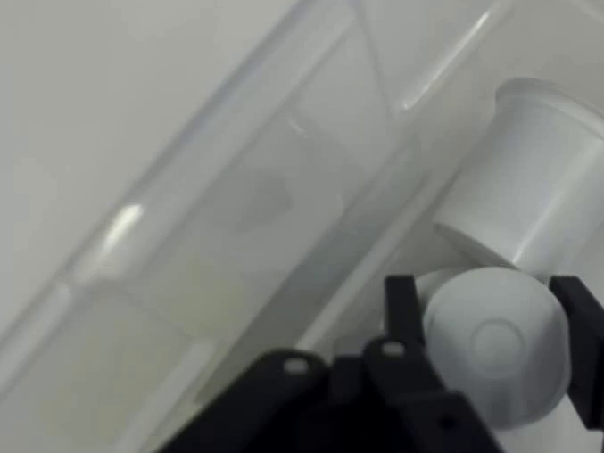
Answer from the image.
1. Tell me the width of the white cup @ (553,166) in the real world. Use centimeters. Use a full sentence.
The real width of the white cup @ (553,166) is roughly 3.9 cm.
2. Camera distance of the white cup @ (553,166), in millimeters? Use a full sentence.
Relative to the camera, the white cup @ (553,166) sits at a depth of 169 mm.
